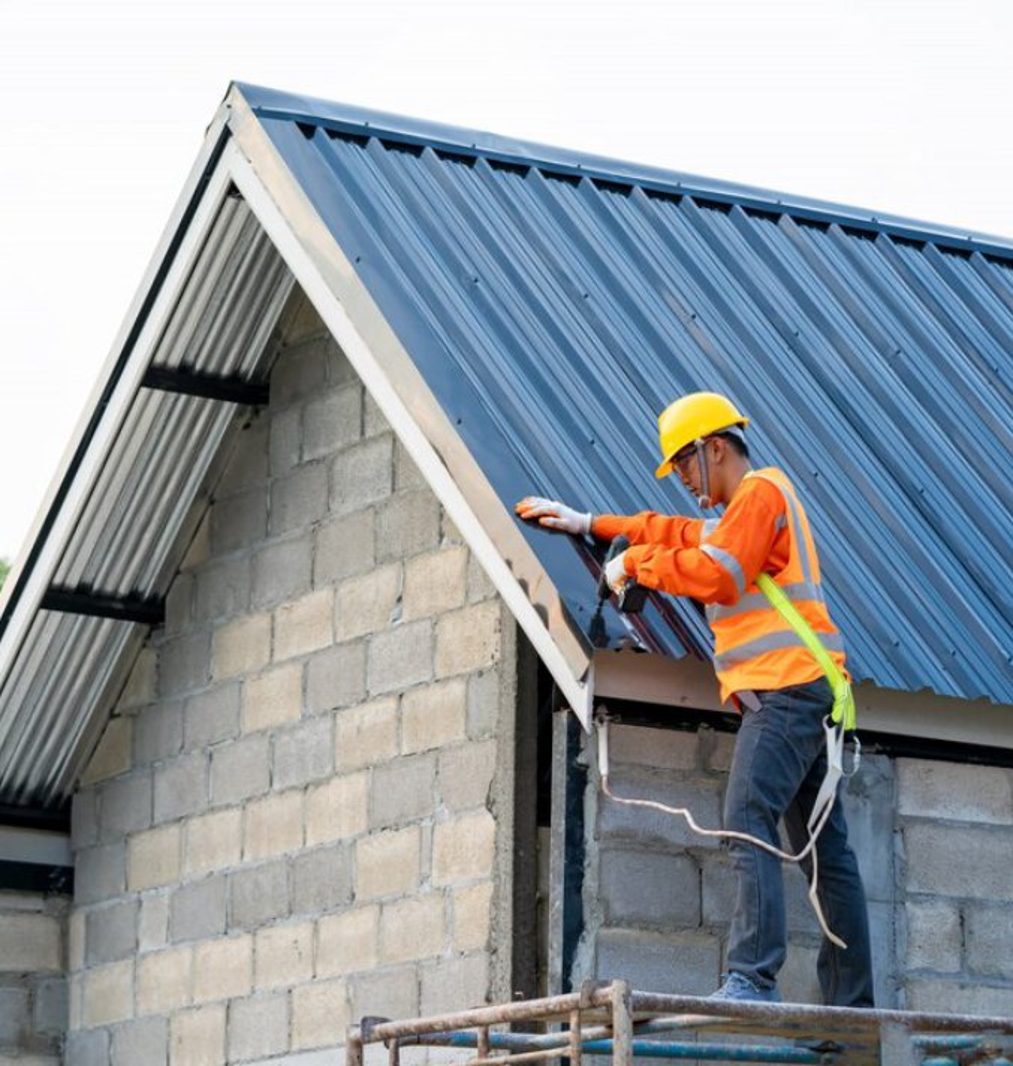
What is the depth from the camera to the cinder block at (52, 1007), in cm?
1772.0
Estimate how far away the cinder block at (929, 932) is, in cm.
1340.1
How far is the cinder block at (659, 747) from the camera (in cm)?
1289.2
